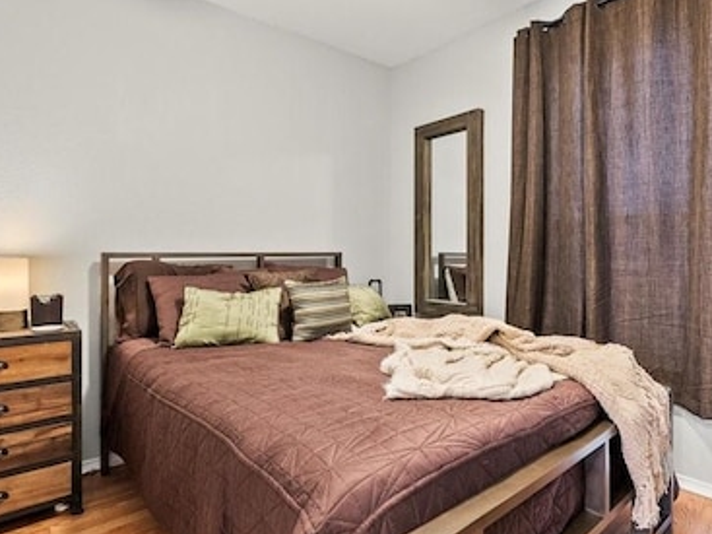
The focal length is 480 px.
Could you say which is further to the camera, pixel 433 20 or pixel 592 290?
pixel 433 20

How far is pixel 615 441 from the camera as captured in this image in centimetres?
175

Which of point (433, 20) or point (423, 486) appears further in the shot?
point (433, 20)

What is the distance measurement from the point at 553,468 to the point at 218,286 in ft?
6.28

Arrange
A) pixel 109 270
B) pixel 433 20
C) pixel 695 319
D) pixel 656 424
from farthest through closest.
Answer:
pixel 433 20
pixel 109 270
pixel 695 319
pixel 656 424

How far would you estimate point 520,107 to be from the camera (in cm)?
295

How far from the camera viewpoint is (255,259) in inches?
127

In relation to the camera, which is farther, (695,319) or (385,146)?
(385,146)

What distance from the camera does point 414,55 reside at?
3803 mm

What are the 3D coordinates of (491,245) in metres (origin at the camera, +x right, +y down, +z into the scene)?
(0.93, -0.15, 3.29)

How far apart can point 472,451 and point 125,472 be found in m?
2.12

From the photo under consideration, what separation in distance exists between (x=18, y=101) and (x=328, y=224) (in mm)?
2018

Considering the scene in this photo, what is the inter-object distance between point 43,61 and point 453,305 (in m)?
2.90

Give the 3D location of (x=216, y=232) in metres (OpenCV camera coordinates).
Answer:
(-0.89, -0.23, 3.08)

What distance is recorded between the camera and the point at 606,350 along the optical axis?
199cm

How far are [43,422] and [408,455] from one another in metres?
1.73

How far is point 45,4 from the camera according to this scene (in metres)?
2.44

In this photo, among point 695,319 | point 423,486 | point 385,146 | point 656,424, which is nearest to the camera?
point 423,486

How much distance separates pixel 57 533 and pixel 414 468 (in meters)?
1.77

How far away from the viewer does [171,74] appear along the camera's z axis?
9.39 ft

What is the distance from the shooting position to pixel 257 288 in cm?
277

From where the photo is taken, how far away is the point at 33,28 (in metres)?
2.41

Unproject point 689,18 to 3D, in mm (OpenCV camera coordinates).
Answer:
(1573, -1174, 2226)
